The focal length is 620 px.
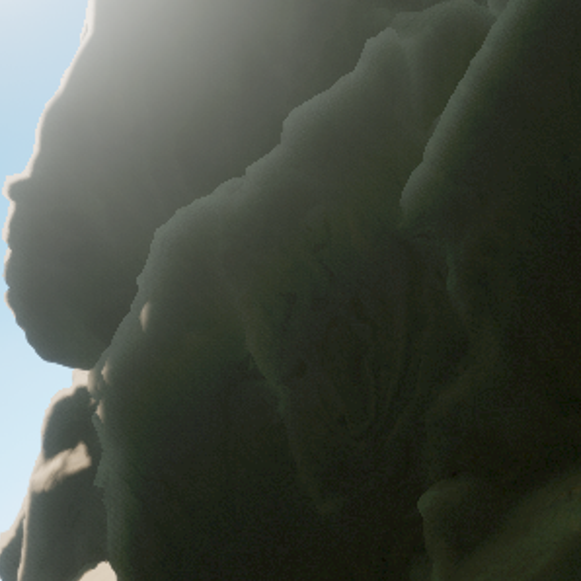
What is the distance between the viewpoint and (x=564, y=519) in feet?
50.9

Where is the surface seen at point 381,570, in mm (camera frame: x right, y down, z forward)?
(3068, 9887, 23893)

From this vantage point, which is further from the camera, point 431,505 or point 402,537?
point 402,537

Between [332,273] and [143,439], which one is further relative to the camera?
[143,439]

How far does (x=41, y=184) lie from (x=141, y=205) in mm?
9756

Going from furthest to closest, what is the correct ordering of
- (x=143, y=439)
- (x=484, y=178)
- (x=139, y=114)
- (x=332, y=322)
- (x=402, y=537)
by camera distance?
(x=139, y=114) > (x=402, y=537) > (x=143, y=439) > (x=332, y=322) > (x=484, y=178)

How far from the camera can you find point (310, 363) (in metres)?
20.0

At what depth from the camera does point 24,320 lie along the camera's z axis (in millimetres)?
49546

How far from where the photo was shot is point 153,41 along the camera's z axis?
36.8 metres

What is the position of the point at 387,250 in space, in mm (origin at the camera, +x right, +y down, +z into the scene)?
(3100, -1441, 21258)

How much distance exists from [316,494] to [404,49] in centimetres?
1865

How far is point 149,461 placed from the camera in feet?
71.6

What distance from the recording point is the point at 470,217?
18938mm

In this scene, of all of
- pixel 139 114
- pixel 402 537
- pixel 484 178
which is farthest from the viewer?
pixel 139 114

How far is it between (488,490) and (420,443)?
2995 mm

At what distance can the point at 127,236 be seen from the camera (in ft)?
141

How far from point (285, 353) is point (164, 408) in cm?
490

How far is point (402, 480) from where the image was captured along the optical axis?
22.7 m

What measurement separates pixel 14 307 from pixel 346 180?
37.2m

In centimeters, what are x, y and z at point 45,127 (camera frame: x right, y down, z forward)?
(-1708, -1138, 4087)

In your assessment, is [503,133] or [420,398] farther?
[420,398]

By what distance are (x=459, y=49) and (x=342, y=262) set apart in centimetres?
1527

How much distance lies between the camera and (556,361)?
58.6ft
